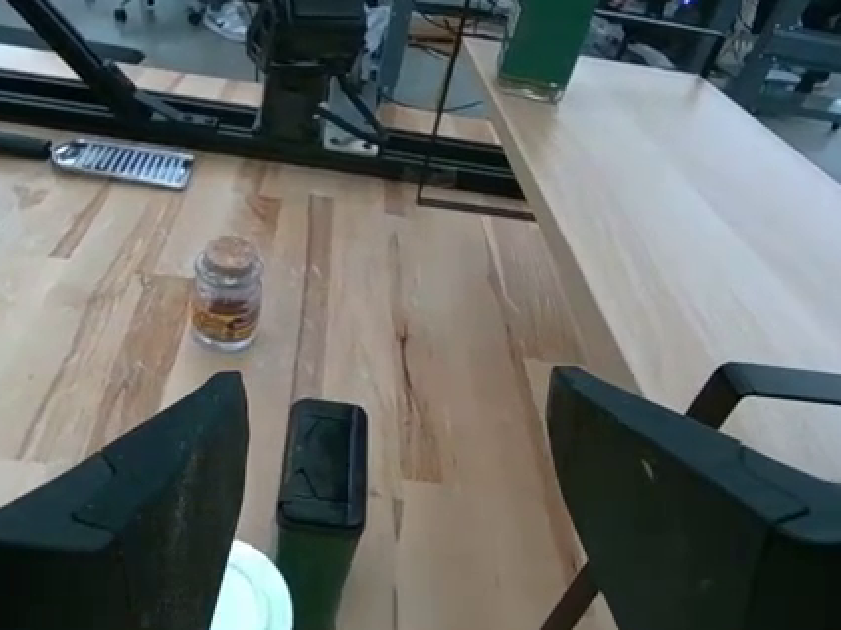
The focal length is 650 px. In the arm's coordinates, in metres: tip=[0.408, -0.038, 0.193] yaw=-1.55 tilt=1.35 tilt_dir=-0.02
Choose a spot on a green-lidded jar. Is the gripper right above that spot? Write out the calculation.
Green-lidded jar: pixel (539, 40)
Where the gripper would land: below the picture
Gap right in the picture: about 0.108 m
Gap up in the picture: about 0.323 m
Picture right, in the arm's axes = (cos(yaw), sin(yaw)) = (cos(-1.55), sin(-1.55)) = (0.021, -1.000)
Picture up, in the arm's axes = (-sin(yaw), cos(yaw)) = (1.000, 0.021)
Move = gap right * picture right + gap up * picture up = 0.108 * (0.021, -1.000) + 0.323 * (1.000, 0.021) = (0.325, -0.101) m
New position = tip + move = (0.408, -0.038) + (0.325, -0.101) = (0.733, -0.139) m
Length of the move = sqrt(0.325^2 + (-0.101)^2) = 0.340 m
Lined up (within 0.02 m)? 0.340 >= 0.02, so no
